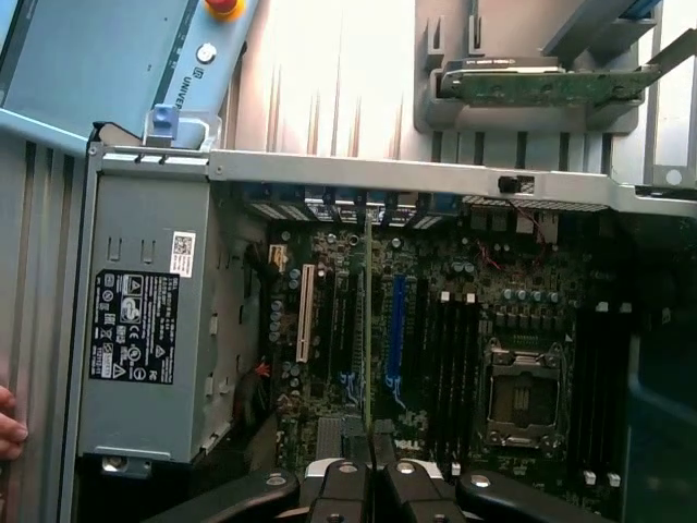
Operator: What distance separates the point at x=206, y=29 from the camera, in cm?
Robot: 37.9 cm.
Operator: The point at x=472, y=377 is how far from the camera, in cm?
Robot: 38.1 cm.
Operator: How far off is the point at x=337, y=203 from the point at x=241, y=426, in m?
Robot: 0.178 m.
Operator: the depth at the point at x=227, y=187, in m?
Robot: 0.274 m.
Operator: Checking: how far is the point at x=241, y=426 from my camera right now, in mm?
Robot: 315 mm.
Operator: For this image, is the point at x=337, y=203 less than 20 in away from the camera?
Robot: Yes.
